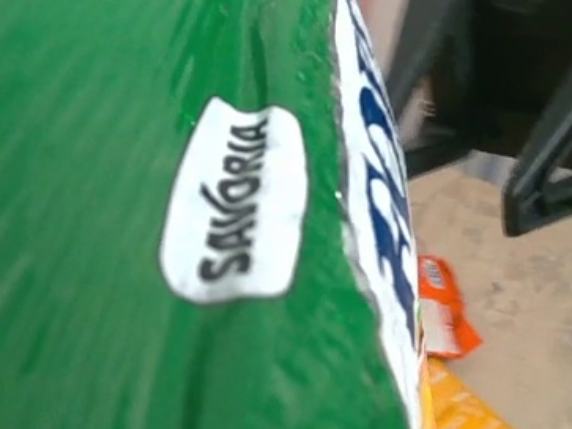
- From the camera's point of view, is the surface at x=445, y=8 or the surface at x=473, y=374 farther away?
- The surface at x=473, y=374.
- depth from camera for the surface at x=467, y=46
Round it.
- Approx. 20 cm.
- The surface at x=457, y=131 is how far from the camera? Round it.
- Approx. 21 cm.
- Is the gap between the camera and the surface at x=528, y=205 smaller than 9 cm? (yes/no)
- No.
